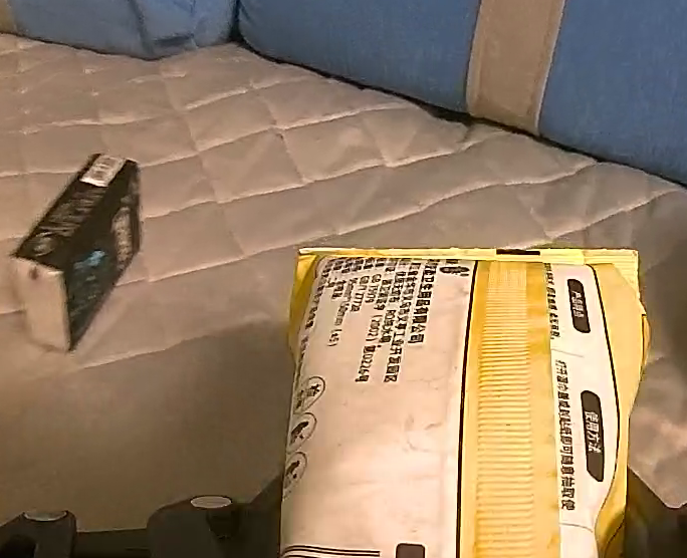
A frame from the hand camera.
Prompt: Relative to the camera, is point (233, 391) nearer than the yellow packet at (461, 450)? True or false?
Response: false

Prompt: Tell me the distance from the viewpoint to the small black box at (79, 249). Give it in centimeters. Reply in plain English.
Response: The small black box at (79, 249) sits about 28.1 cm away.

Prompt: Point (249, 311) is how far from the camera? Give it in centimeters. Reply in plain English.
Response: 31.8 cm.

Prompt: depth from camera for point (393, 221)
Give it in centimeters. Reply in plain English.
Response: Estimated at 36.3 cm.

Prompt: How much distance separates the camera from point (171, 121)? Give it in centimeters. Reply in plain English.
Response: Close to 41.6 cm.

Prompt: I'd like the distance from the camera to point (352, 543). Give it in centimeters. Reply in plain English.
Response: About 9.1 cm from the camera.

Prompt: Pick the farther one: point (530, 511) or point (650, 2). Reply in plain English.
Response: Point (650, 2), I'd say.

